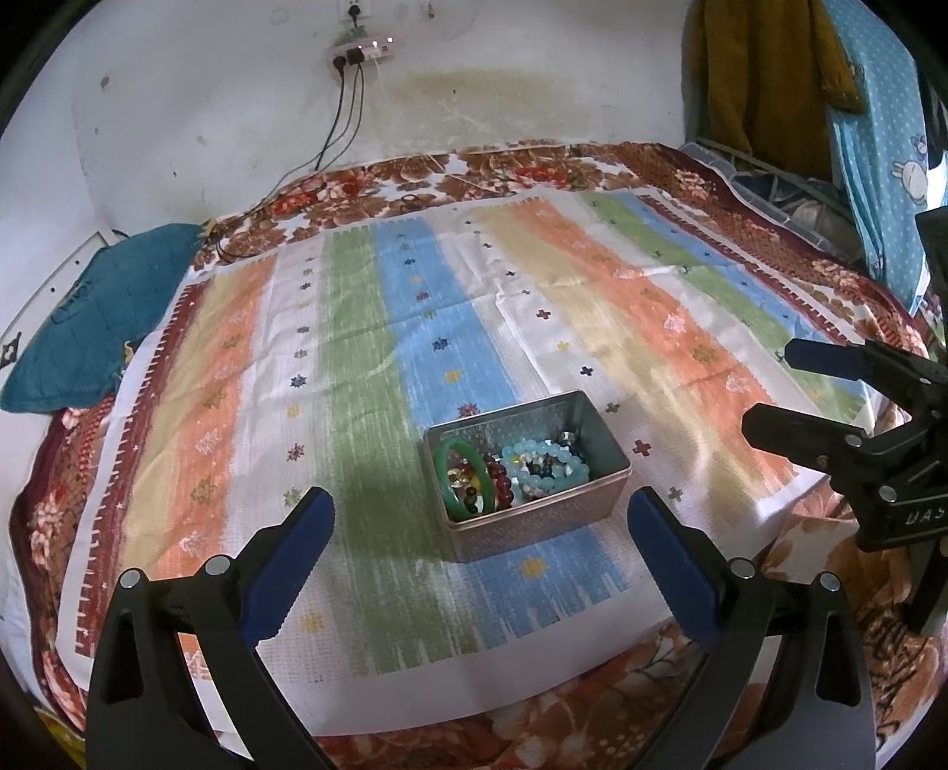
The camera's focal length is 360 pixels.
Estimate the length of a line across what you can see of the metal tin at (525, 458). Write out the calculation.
Real size: about 11.0 cm
Endpoints: (511, 407), (547, 538)
Apparent size = sqrt((547 - 511)^2 + (538 - 407)^2) = 136 px
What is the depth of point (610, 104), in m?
0.878
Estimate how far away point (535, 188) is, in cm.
82.1
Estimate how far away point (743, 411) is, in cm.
34.8
